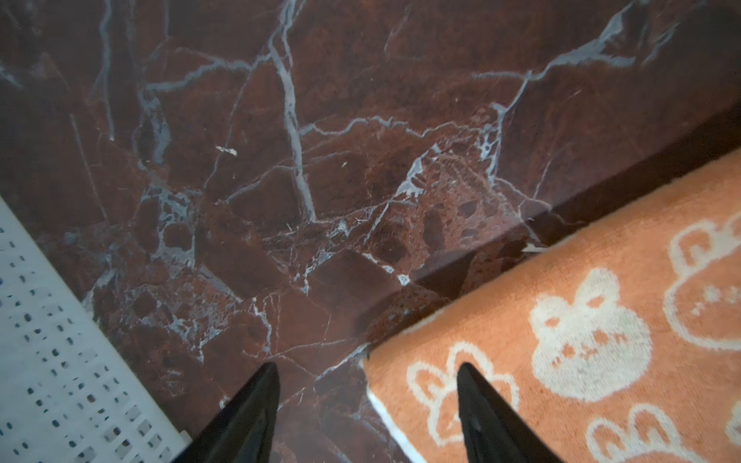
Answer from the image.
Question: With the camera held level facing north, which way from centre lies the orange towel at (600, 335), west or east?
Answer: east

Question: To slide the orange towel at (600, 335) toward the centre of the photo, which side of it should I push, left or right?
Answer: right

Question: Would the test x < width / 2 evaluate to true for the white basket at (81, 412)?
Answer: yes

